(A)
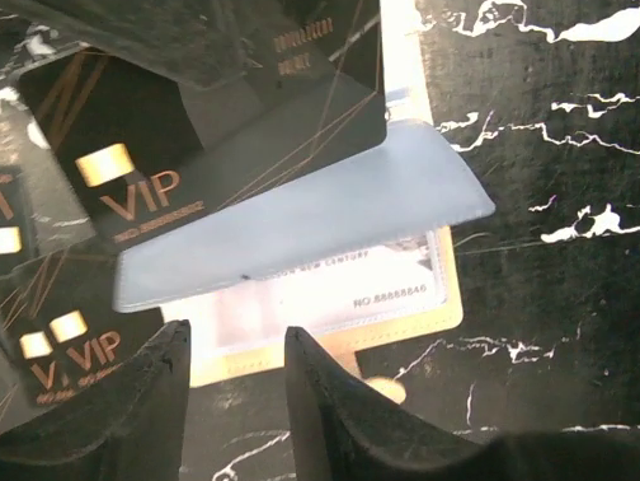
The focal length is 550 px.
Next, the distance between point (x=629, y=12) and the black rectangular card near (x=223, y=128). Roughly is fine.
140 millimeters

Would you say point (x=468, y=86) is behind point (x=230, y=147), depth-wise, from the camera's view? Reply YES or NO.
YES

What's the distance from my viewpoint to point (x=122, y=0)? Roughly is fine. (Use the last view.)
101 millimeters

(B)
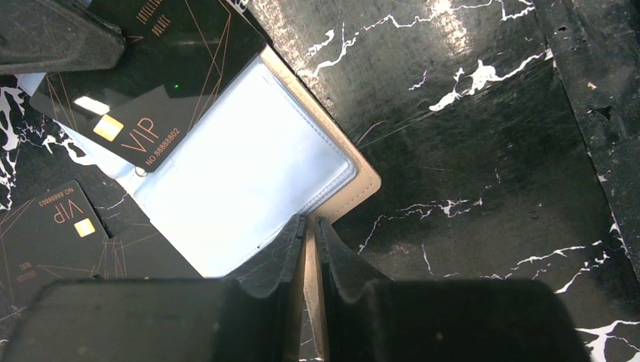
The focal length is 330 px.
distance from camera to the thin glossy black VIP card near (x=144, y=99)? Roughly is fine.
137 millimeters

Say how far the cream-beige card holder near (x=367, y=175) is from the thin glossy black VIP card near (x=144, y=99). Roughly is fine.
100 millimeters

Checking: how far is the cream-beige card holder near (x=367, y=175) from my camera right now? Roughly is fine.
141 millimeters

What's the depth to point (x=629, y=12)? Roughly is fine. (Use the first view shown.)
191 millimeters

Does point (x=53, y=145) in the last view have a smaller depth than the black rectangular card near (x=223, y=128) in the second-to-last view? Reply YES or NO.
NO

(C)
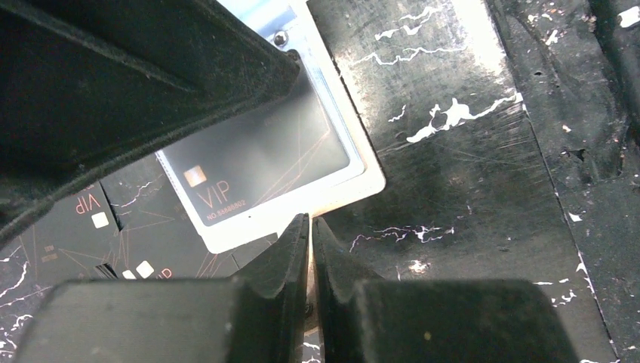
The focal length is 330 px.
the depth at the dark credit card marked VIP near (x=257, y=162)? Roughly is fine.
153 millimeters

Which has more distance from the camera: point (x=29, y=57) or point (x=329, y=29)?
Point (x=329, y=29)

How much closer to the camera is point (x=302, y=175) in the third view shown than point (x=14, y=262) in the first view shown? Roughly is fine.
38 millimeters

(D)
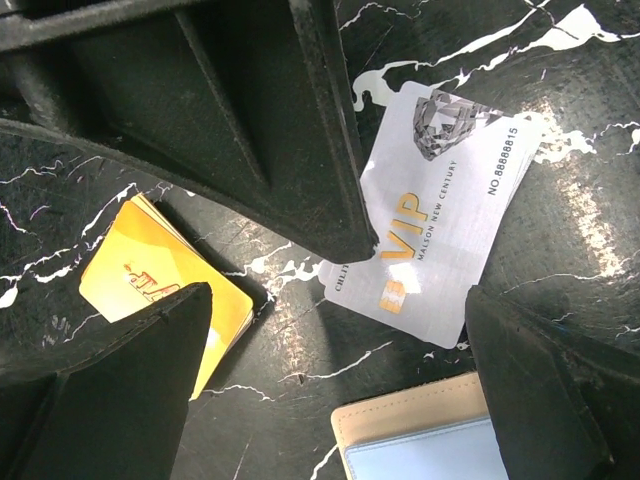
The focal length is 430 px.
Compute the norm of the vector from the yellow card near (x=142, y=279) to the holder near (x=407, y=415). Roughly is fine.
133 millimeters

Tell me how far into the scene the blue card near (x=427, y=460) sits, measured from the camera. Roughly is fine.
152 millimeters

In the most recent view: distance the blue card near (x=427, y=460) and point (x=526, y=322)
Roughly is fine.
77 millimeters

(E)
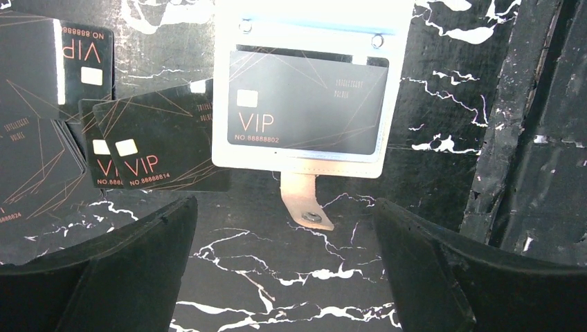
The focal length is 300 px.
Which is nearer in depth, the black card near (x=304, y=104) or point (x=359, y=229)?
The black card near (x=304, y=104)

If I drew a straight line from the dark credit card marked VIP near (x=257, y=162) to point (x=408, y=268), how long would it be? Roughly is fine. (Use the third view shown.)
87 millimeters

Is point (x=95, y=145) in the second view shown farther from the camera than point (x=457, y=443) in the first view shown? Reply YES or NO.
YES

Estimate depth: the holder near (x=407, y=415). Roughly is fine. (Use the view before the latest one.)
161 millimeters

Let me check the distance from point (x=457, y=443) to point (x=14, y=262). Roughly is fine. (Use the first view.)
171 millimeters

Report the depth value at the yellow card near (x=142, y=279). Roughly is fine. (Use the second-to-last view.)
206 millimeters

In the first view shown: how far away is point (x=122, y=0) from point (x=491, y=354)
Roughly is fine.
173 millimeters

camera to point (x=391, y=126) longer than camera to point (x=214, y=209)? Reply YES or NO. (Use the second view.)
NO

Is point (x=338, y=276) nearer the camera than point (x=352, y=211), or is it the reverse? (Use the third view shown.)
Point (x=338, y=276)

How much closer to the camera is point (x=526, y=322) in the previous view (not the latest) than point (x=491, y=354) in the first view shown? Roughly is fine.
109 millimeters

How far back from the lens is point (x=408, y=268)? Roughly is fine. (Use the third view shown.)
154 millimeters

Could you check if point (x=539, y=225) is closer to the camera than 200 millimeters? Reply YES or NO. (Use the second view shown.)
YES

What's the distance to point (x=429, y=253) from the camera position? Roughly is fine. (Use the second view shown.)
147 millimeters

